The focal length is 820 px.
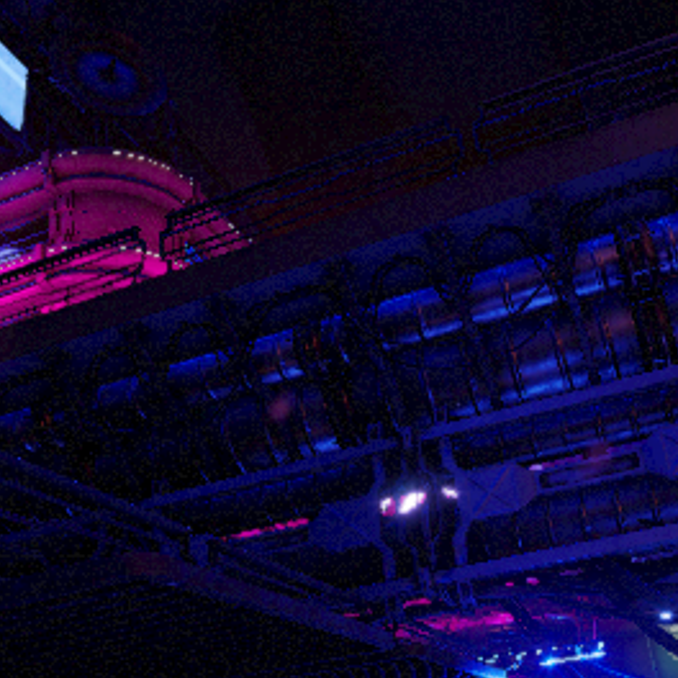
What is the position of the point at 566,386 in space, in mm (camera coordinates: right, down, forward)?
(3518, 764, 12270)

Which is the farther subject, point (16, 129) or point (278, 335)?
point (16, 129)

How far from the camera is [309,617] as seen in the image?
4.48 m

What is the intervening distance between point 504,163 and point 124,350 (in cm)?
680

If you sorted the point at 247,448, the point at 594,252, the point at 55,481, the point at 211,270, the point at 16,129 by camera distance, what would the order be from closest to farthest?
the point at 55,481 < the point at 594,252 < the point at 211,270 < the point at 247,448 < the point at 16,129

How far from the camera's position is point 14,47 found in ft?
136

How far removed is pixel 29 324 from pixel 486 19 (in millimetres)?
63381

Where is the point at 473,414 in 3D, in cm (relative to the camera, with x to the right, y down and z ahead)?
(219, 124, 1281)

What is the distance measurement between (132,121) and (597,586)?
4250 centimetres

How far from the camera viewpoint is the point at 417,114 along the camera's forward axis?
77842mm

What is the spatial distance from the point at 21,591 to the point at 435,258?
942cm

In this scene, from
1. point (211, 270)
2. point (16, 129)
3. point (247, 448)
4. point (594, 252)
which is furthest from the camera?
point (16, 129)

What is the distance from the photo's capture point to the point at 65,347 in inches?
534

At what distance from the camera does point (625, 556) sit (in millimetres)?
11142

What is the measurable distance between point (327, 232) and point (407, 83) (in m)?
66.1

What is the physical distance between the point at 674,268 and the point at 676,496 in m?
3.15

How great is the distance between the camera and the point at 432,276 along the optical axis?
11.8 meters

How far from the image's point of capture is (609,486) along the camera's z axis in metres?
11.1

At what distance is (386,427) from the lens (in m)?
13.2

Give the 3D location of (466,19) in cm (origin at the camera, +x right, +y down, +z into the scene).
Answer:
(1074, -2549, 6923)

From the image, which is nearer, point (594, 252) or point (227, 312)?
point (594, 252)

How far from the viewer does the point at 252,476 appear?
13.1 meters

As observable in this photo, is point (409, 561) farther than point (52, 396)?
No
